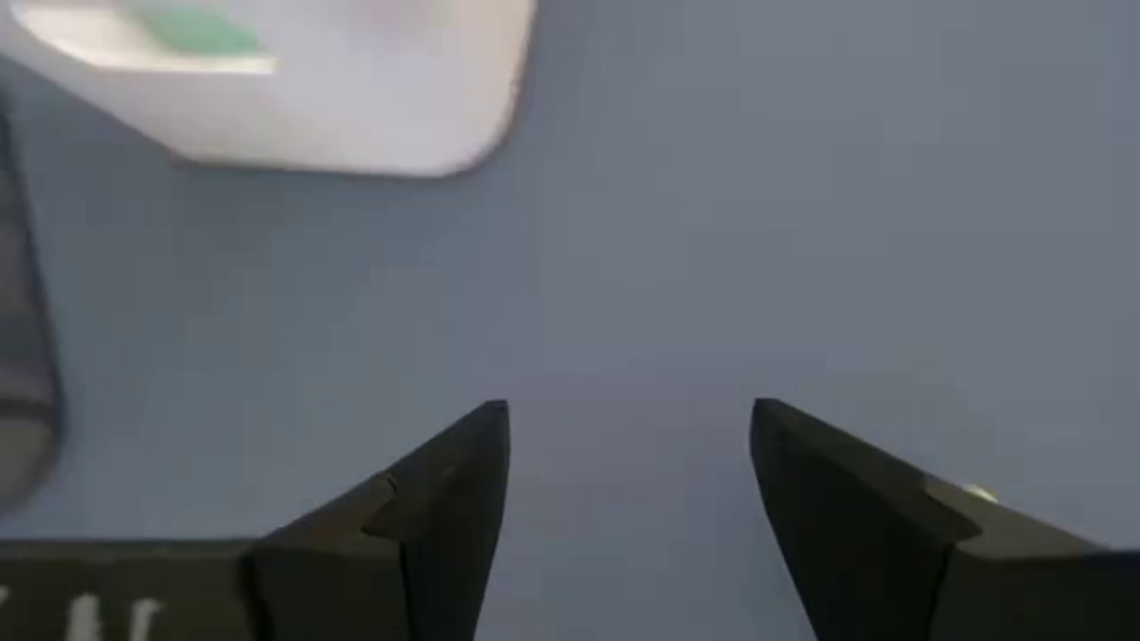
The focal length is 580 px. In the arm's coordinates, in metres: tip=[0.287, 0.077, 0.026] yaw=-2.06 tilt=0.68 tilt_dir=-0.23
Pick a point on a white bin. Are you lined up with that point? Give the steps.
White bin: pixel (321, 89)
Where the gripper would land if it went straight down: (644, 439)
Gap right in the picture ≈ -0.064 m
Gap up in the picture ≈ 0.074 m
Picture right, in the arm's axes = (cos(yaw), sin(yaw)) = (cos(-2.06), sin(-2.06)) = (-0.470, -0.883)
Picture up, in the arm's axes = (-sin(yaw), cos(yaw)) = (0.883, -0.470)
Move = gap right · picture right + gap up · picture up = -0.064 · (-0.470, -0.883) + 0.074 · (0.883, -0.470) = (0.095, 0.022) m
Target = tip + move = (0.287, 0.077) + (0.095, 0.022) = (0.382, 0.099) m
Length of the move = √(0.095² + 0.022²) = 0.098 m
Lined up (within 0.02 m)? 0.098 ≥ 0.02, so no
